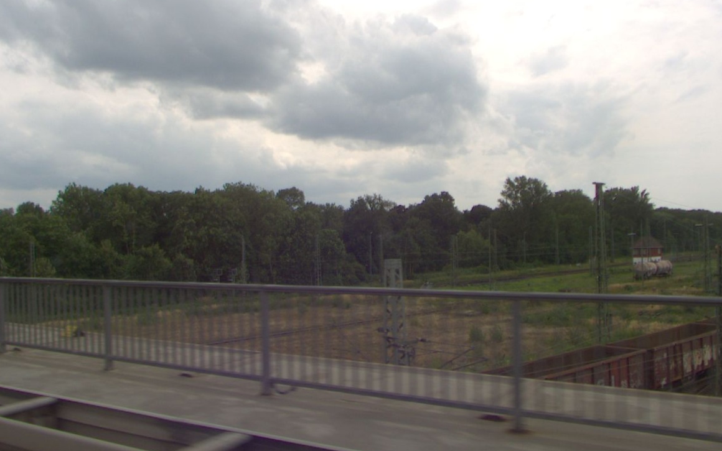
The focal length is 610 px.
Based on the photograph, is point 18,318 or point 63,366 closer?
point 63,366

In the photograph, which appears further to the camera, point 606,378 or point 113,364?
point 606,378

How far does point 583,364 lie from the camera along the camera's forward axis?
36.6 metres

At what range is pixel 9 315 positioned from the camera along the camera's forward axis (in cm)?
812

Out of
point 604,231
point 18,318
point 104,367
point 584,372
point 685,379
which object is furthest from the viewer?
point 604,231

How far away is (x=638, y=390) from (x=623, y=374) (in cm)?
181

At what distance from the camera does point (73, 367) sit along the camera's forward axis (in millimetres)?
6796

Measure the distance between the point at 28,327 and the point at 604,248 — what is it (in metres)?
52.9

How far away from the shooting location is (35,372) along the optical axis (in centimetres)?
655

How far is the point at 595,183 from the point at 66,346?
5185cm

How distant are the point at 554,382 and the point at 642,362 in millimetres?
8676

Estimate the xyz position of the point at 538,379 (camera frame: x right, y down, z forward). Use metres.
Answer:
(8.25, 6.96, 28.69)

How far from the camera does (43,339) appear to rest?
29.1 ft

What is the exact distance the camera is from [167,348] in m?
8.15

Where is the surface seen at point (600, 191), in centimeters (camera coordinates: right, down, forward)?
(2087, -278, 5460)

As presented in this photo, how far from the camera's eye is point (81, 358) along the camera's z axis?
7.41 metres

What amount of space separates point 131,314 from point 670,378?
3832 cm

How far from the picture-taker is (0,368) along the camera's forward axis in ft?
22.4

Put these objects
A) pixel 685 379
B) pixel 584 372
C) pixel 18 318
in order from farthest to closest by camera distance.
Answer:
pixel 685 379 > pixel 584 372 > pixel 18 318

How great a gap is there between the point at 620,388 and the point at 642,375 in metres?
2.52

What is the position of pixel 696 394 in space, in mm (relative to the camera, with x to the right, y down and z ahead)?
(20740, 10097, 38397)

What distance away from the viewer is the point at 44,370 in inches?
263

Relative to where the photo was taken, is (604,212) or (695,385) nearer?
(695,385)
